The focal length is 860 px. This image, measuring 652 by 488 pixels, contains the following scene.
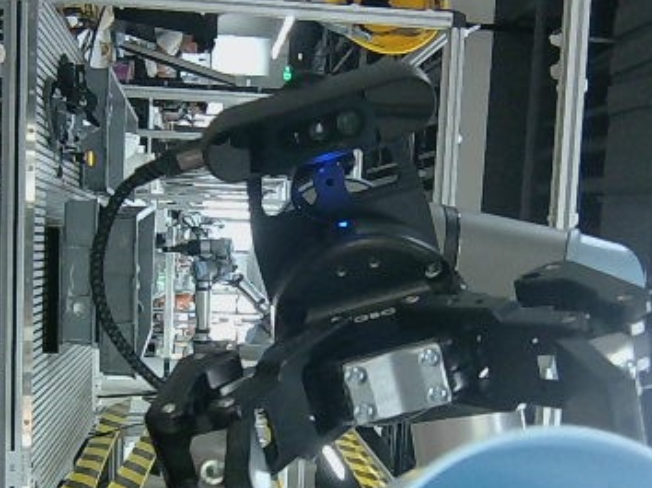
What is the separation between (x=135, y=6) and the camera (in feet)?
6.268

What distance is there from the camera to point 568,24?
137.6 cm

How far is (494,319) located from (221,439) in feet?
0.301

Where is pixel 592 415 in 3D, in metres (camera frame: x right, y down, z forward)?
(0.072, 0.046, 0.235)

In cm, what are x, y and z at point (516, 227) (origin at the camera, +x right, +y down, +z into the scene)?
(9.1, -0.7, 42.4)

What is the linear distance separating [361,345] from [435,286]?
3.9 cm

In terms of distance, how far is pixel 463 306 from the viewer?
0.913 ft

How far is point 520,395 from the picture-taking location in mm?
269

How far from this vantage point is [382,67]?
331mm

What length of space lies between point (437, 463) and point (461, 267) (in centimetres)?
24.6

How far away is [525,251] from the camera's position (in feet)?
1.380

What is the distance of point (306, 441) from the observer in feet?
0.865

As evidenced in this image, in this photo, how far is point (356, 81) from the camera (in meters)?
0.330

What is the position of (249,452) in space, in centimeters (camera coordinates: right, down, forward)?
(-2.2, 5.9, 24.1)

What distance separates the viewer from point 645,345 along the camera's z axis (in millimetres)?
251
